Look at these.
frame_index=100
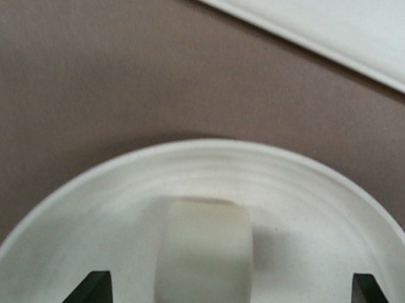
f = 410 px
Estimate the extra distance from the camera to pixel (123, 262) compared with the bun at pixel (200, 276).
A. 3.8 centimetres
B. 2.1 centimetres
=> A
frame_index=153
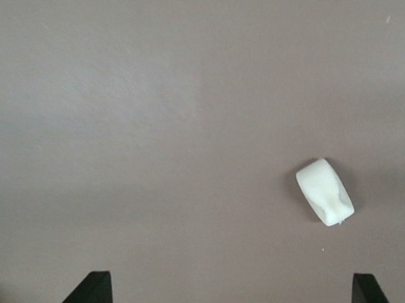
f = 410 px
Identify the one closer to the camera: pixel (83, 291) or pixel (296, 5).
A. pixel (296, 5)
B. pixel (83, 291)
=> B
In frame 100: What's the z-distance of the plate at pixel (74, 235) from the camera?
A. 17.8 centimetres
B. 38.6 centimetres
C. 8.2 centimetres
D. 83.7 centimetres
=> A
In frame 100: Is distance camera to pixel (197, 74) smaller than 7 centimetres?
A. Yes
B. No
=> B
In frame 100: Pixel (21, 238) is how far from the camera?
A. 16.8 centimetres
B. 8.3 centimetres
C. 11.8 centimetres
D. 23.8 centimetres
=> A
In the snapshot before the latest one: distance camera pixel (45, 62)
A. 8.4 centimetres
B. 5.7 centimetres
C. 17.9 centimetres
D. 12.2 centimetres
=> C
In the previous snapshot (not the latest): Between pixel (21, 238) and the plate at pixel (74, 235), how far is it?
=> 1.9 centimetres
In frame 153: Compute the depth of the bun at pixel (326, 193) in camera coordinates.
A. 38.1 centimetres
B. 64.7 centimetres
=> A
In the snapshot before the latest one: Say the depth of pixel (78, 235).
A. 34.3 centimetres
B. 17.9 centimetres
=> B
